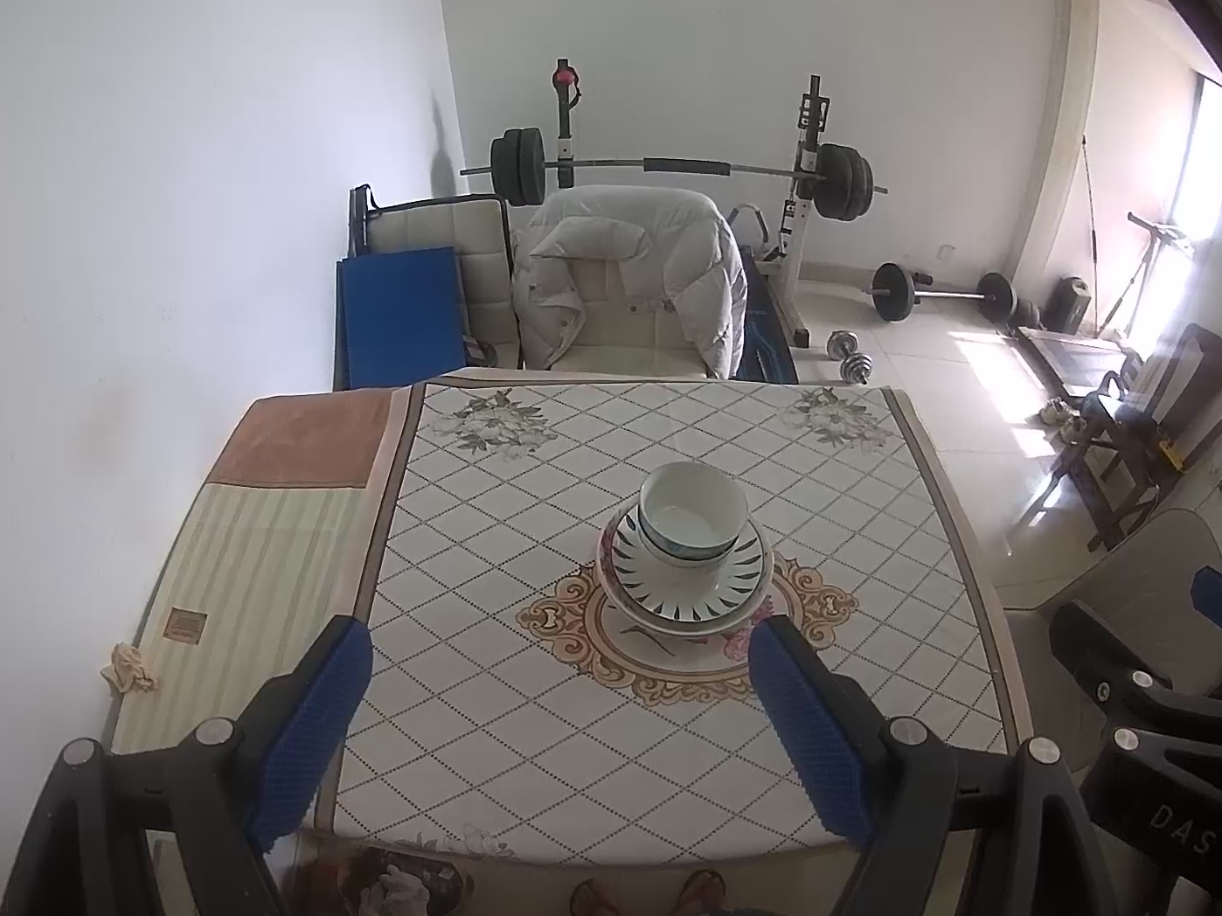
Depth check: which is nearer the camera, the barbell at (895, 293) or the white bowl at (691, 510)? white bowl
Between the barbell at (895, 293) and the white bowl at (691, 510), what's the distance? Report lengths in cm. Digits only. 226.2
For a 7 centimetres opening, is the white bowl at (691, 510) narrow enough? no
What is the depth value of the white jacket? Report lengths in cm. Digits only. 118.8
